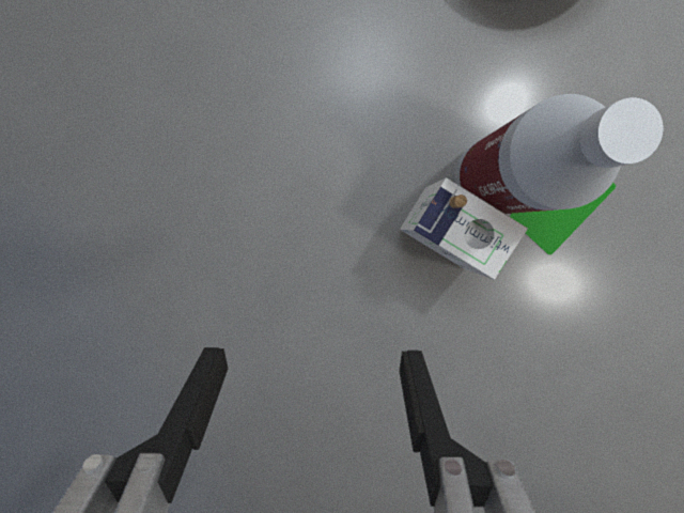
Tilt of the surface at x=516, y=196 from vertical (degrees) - 0°
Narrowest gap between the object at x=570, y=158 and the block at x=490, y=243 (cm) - 0.5 cm
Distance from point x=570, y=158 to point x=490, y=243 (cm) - 8.6 cm
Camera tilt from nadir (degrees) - 5°
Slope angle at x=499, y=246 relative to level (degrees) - 0°
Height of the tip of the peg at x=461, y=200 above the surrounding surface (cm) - 1.3 cm
